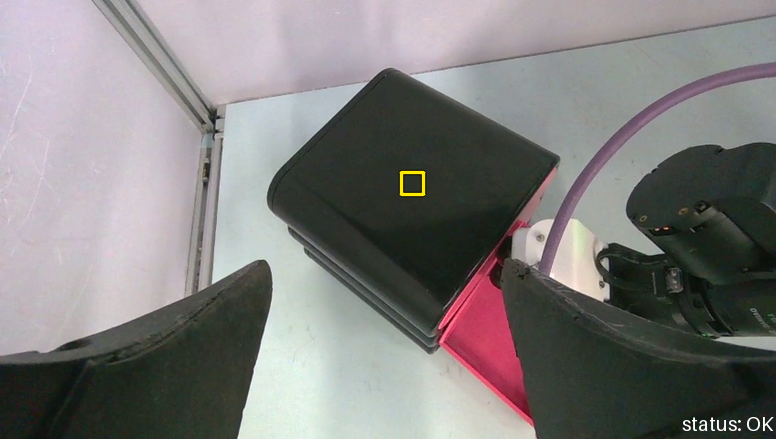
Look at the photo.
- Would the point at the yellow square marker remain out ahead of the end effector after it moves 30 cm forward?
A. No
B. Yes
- A. No
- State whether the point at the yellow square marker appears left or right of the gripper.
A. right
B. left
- A. right
